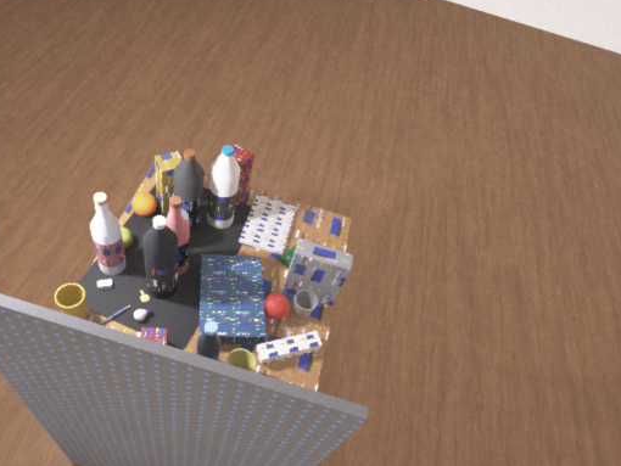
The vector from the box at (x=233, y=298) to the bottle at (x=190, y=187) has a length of 0.3 m.
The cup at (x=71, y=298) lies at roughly 1.2 m from the camera.
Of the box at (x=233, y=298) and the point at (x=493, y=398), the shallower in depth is the box at (x=233, y=298).
